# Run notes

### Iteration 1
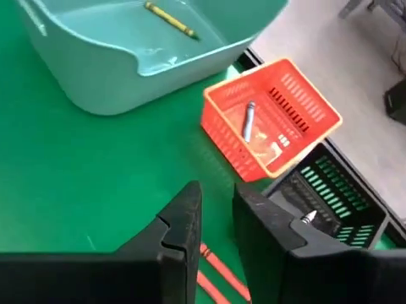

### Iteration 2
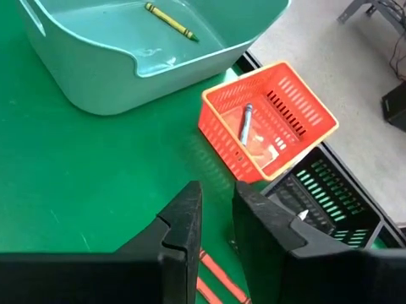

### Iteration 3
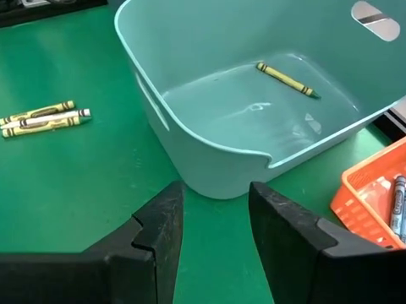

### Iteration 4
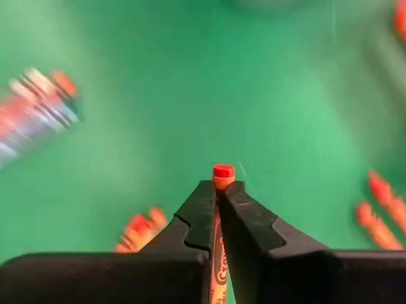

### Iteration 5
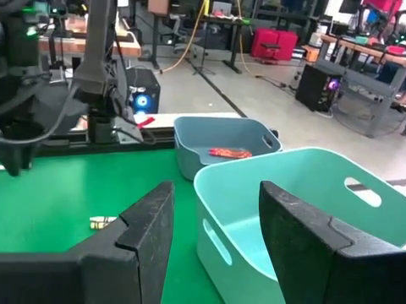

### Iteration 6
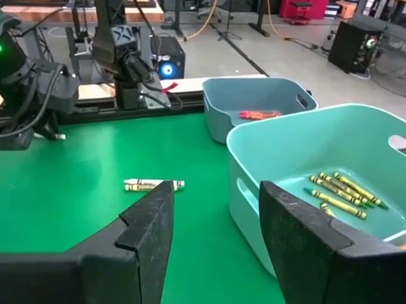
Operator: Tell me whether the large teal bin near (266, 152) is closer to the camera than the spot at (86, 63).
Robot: yep
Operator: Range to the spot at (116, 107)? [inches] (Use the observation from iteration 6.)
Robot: ~22.7 in
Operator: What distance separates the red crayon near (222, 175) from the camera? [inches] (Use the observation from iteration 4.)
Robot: ~4.1 in
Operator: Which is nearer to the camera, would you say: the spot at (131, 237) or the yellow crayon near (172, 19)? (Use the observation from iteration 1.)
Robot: the spot at (131, 237)
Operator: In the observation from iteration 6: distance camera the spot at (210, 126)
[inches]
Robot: ~20.6 in
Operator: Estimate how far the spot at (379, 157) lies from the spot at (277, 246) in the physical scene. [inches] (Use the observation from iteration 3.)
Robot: ~8.3 in
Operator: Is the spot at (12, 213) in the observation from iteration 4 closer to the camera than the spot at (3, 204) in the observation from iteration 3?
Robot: yep
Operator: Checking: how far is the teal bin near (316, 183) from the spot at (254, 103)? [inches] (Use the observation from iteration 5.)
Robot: ~116.3 in
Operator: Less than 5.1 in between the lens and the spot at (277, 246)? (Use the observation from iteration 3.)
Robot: yep
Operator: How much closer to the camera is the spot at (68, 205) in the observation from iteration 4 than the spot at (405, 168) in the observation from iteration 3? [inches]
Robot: 4.7 in
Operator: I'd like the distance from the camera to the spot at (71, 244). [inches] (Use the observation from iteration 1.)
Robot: ~8.9 in
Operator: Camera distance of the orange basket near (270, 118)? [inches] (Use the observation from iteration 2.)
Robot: ~15.1 in
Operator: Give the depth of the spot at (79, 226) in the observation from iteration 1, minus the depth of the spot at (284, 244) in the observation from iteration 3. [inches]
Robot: 6.3 in
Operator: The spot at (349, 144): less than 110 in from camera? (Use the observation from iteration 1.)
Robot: yep
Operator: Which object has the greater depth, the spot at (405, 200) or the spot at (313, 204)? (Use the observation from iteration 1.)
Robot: the spot at (405, 200)
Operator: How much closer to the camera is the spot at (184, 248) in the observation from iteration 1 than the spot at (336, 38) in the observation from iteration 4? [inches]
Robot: 6.3 in
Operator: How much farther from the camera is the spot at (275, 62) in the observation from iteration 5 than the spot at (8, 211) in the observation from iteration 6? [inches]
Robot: 190.4 in
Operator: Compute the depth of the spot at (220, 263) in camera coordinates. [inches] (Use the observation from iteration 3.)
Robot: ~9.4 in
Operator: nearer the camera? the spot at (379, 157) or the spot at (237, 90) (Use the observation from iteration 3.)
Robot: the spot at (379, 157)
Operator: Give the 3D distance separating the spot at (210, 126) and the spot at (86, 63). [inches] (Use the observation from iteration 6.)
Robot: ~98.6 in
